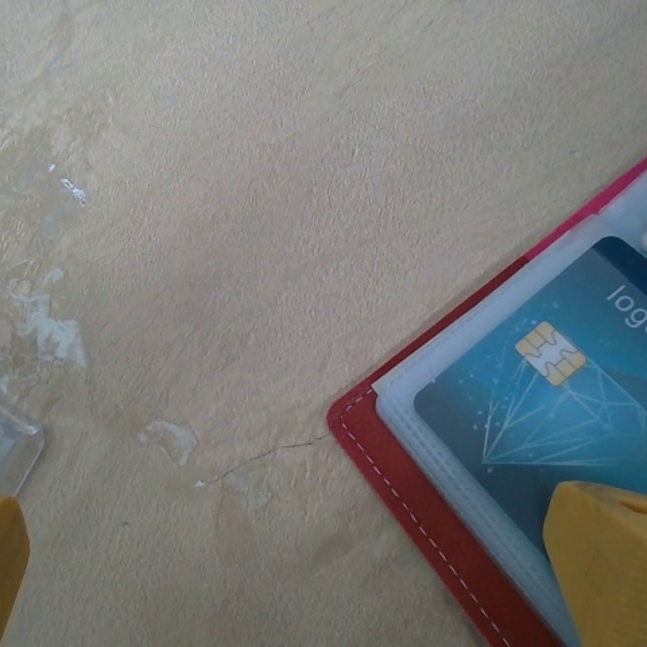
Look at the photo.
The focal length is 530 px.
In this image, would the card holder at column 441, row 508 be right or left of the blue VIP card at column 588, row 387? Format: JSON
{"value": "left"}

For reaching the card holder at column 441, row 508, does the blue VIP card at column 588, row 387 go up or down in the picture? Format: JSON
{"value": "down"}

